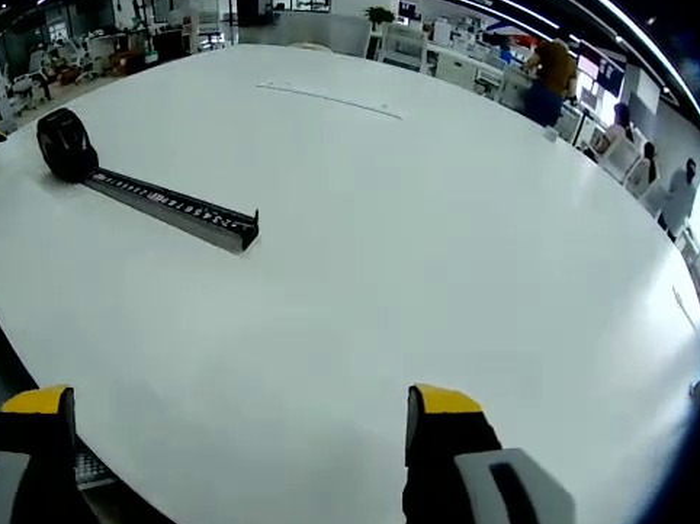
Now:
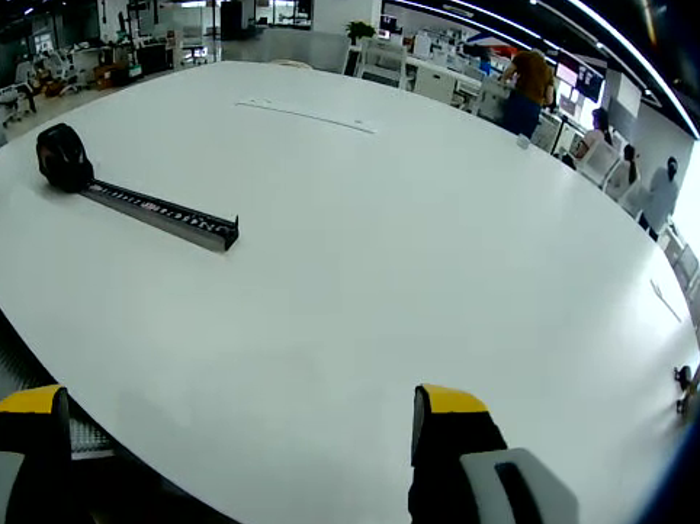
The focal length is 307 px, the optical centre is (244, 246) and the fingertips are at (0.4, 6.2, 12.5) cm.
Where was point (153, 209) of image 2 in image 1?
[161, 201]
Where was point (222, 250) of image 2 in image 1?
[239, 249]
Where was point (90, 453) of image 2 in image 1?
[90, 483]
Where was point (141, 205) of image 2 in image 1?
[148, 196]
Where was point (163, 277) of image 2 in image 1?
[171, 281]
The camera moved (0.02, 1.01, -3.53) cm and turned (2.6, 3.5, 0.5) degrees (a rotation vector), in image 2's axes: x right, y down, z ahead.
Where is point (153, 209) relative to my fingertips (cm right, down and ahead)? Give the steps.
Same point in image 1: (161, 201)
Lens distortion: too large to triangulate
Depth by eye ≈ 30.6 cm
Right of the camera ≈ -9.4 cm
Down from the camera ≈ -3.8 cm
Offset = (right, down, depth) − fingertips = (-9.4, -3.8, 30.6) − (0.4, 6.2, 12.5) = (-9.8, -10.0, 18.1) cm
Would the fingertips close on that exact spot? no
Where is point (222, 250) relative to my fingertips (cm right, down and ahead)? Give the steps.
Same point in image 1: (239, 249)
Lens distortion: small
Corrected for the turn = (239, 249) rotated by (-2.6, -3.5, -0.5) degrees = (220, 263)
Disparity in y = 263 − 250 = 13 px
Pixels from centre = 263 − 246 = 17 px
Depth = (focal length × move down − pixels from centre × move ahead) / disparity = (307 × 1.01 − 17 × (-3.53)) / 13 = (310.07 − (-60.01)) / 13 = 370.08 / 13 = 28.5 cm
Right of the camera = (x − centre x) × depth / focal length = (222 − 244) × 28.5 / 307 = -2.0 cm
Down from the camera = (y − centre y) × depth / focal length = (250 − 246) × 28.5 / 307 = 0.4 cm
Offset = (right, down, depth) − fingertips = (-2.0, 0.4, 28.5) − (0.4, 6.2, 12.5) = (-2.4, -5.8, 16.0) cm
Would the fingertips close on that exact spot? no
